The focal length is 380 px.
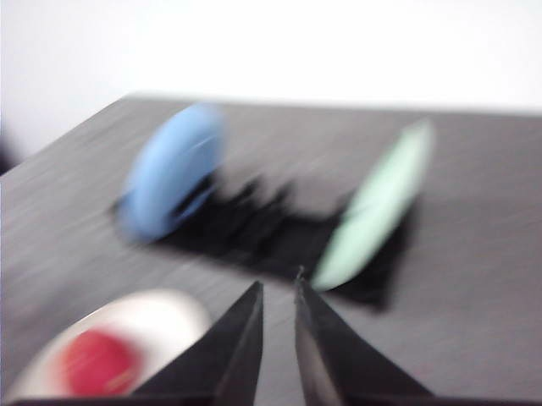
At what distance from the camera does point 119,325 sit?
47.5 centimetres

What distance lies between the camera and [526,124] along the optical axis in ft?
2.23

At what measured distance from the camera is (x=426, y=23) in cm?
67.1

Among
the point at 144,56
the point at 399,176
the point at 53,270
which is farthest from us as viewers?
the point at 144,56

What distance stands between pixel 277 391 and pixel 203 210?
0.31 m

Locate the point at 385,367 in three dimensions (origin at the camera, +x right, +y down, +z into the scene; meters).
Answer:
(0.021, 0.032, 0.075)

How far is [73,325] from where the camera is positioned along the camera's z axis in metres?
0.48

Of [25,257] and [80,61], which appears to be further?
[80,61]

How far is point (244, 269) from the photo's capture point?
1.670ft

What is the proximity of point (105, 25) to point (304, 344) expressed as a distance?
108.9cm

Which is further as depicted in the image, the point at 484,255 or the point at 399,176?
the point at 484,255

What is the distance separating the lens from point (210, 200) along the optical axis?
634 millimetres

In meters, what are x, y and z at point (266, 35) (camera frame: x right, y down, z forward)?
(-0.025, -0.351, 0.808)

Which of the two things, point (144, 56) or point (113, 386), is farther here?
point (144, 56)

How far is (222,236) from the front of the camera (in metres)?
0.54

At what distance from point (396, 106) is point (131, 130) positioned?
0.61 m

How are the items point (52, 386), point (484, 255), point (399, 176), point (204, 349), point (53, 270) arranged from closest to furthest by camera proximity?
point (204, 349) → point (399, 176) → point (52, 386) → point (484, 255) → point (53, 270)

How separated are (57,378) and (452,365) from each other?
428 mm

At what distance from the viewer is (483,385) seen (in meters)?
0.36

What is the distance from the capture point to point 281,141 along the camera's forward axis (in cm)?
77.6

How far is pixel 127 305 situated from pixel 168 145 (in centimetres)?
21.0

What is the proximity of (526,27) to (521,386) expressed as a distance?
547 mm

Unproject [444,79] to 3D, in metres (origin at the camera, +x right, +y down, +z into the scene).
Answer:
(0.309, -0.229, 0.718)
